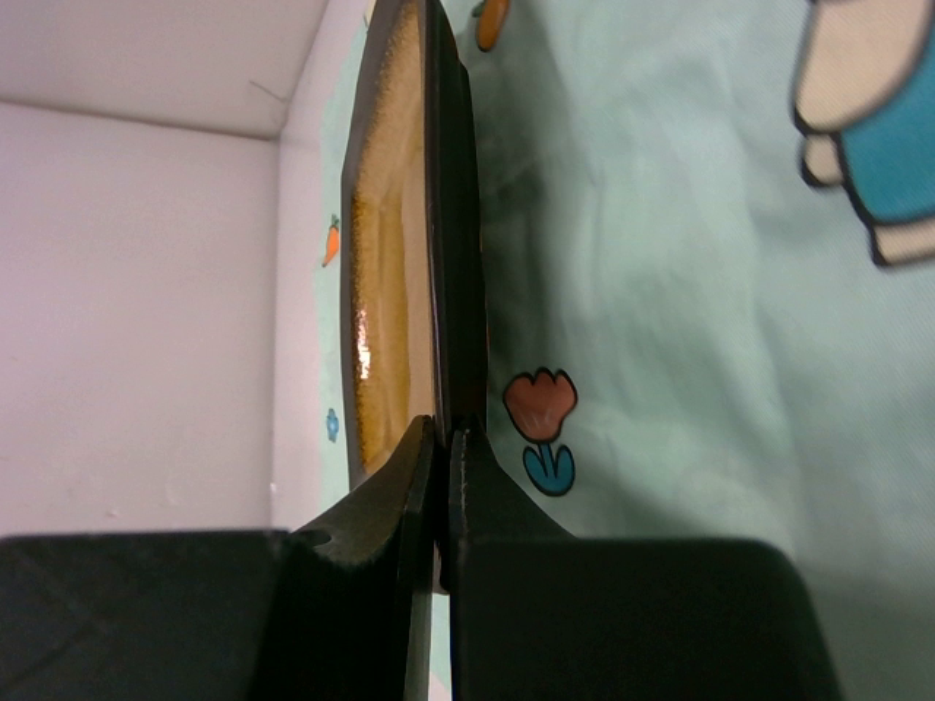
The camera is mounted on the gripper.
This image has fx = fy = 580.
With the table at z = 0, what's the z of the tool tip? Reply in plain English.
I'd estimate 1.1 in.
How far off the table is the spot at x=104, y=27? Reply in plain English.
Its height is 7.0 in.
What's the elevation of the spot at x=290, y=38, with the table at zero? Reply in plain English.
Its height is 0.8 in.
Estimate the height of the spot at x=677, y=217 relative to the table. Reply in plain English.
It's 0.0 in up.
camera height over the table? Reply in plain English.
The camera is at 3.4 in.
